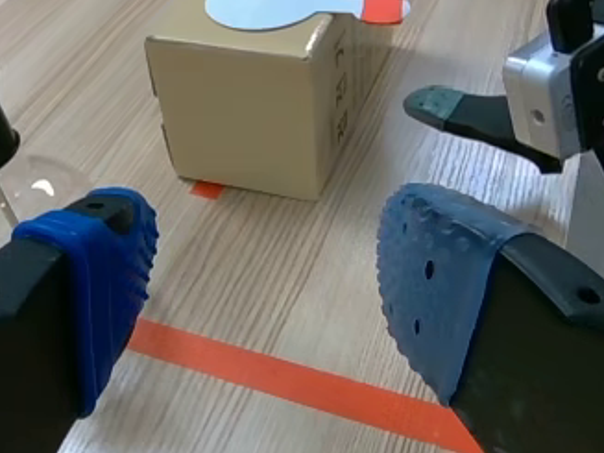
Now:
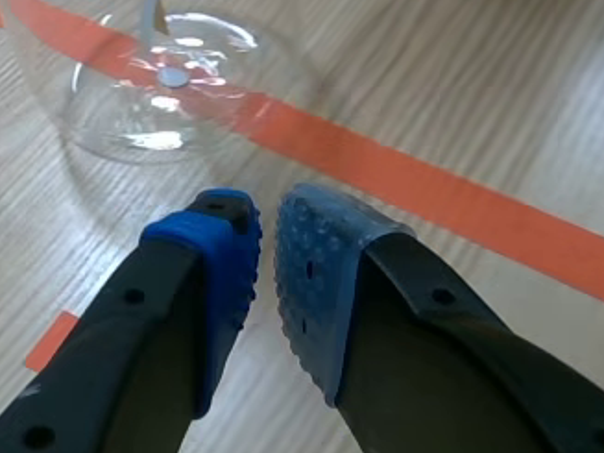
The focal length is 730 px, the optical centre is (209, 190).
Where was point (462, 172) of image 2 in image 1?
[240, 344]
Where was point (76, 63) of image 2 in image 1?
out of view
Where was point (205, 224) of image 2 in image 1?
on the gripper
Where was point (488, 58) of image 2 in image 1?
[255, 266]
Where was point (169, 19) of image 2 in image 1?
hidden
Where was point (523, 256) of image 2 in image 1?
[276, 390]
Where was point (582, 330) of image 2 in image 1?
[310, 429]
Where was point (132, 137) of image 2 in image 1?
hidden
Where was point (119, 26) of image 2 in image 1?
hidden
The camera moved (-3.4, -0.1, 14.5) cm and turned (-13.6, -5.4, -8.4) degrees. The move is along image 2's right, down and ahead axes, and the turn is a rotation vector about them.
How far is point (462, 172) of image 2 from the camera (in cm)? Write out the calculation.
Match in image 1: (240, 344)
Lens distortion: small
Without the rotation = (240, 344) rotated by (13.6, 5.4, 8.4) degrees = (298, 177)
Shift in x = 298 - 462 = -164 px
Pixels from centre = 298 - 209 = 89 px
Depth = (focal length * move right - pixels from centre * move ahead) / shift = (730 * (-3.4) - 89 * 14.5) / (-164) = (-2482 - 1290.5) / (-164) = -3772.5 / (-164) = 23.0 cm
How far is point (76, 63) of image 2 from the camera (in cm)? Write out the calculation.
Match in image 1: out of view, so can't triangulate
Depth ~ 21.9 cm
